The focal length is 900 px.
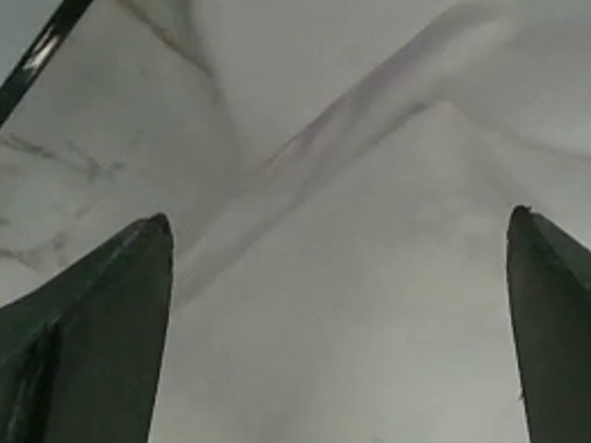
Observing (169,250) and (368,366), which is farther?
(368,366)

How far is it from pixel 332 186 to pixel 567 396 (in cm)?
10.3

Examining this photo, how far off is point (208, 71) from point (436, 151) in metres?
0.063

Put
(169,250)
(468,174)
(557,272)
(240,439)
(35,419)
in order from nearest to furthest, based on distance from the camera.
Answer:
(35,419) < (557,272) < (169,250) < (468,174) < (240,439)

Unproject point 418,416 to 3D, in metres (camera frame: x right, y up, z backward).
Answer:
(0.030, -0.047, -0.222)

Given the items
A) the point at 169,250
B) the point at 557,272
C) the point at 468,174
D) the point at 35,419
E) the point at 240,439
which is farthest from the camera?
the point at 240,439

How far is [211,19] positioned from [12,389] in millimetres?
142

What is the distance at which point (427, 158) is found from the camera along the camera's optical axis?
7.92 inches

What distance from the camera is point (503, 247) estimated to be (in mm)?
203

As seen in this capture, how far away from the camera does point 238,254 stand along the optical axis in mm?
211

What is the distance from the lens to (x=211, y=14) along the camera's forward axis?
0.209 meters

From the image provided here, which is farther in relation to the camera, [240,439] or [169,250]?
[240,439]

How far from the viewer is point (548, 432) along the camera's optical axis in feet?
0.389

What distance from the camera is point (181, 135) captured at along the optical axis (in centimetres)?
22.8

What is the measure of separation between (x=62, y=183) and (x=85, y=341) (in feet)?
0.451

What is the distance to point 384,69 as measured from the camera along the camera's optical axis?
0.219m

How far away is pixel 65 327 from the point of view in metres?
0.097

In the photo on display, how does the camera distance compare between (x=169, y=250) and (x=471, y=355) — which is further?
(x=471, y=355)

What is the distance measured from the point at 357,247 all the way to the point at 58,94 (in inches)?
3.39

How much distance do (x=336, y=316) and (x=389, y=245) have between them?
21 mm

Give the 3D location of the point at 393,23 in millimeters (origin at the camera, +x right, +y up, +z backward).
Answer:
(24, 49, -216)

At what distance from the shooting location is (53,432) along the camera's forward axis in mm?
91

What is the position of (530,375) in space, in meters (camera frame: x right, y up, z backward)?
(0.034, -0.022, -0.129)
